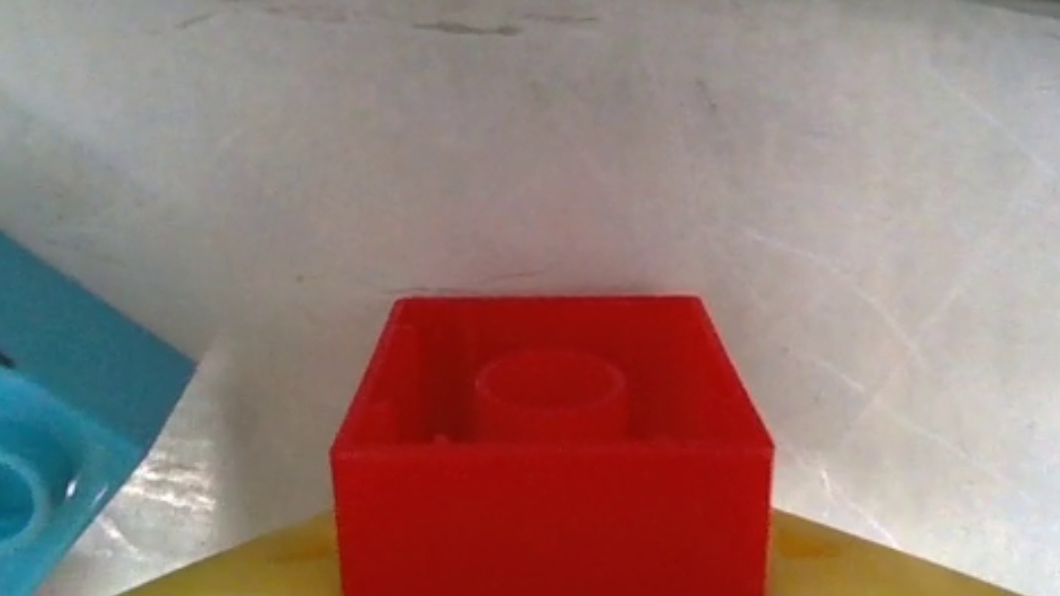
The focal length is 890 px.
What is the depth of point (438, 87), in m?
0.088
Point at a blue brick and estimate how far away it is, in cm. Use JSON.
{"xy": [1, 397], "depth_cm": 7.1}
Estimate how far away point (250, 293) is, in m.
0.091
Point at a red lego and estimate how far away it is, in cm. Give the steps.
Location: (553, 463)
Endpoints: (338, 528), (766, 528)
Size in the image = 766 - 338 = 428 px
Real size: about 3.1 cm
Distance from the camera = focal length * real size / size in the image = 890 * 3.1 / 428 = 6.4 cm
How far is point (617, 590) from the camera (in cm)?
6.5
